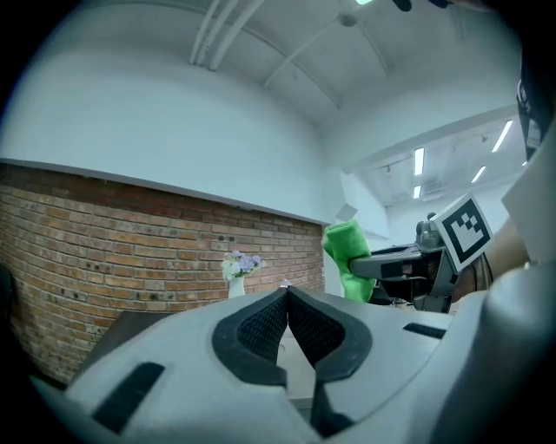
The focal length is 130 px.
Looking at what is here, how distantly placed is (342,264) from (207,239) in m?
0.772

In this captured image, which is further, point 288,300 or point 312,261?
point 312,261

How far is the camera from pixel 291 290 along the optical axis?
0.098 meters

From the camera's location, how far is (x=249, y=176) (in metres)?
0.864

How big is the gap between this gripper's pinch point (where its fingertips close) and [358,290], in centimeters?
12.6

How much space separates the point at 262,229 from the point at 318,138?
1716 mm

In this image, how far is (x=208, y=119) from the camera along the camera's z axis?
721 mm

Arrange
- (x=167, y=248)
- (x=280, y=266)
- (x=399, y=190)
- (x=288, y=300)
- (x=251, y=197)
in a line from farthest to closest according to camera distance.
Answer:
(x=399, y=190) → (x=280, y=266) → (x=251, y=197) → (x=167, y=248) → (x=288, y=300)

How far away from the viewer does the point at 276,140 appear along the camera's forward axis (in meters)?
1.133

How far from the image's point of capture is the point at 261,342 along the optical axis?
69 millimetres

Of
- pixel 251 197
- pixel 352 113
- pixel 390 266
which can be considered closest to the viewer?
pixel 390 266

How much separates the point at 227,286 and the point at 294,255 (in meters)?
0.625

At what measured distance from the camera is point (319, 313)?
0.069 metres

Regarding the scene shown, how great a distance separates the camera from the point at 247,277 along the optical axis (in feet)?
2.766

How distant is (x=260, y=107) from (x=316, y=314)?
1.630m

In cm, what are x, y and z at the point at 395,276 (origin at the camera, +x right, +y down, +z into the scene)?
(14.2, 6.7, 12.7)

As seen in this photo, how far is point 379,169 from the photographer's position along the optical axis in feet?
8.716

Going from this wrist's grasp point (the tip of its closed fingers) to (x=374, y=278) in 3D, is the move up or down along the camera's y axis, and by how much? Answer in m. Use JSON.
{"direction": "down", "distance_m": 0.023}

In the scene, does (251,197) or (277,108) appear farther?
(277,108)

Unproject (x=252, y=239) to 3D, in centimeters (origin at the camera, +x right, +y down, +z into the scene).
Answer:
(-21.2, 12.3, 93.1)

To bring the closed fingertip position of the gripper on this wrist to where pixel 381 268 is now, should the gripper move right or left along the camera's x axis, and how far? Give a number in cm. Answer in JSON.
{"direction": "right", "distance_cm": 12.2}

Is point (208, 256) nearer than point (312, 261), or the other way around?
point (208, 256)

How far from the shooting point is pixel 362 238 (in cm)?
17.2

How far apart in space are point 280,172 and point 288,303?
42.88 inches

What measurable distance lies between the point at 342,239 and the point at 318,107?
7.379 ft

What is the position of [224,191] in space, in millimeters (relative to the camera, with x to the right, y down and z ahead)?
(-337, -187, 728)

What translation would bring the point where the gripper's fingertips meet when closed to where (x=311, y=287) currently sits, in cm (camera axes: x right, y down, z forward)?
(28.9, 59.6, 111.1)
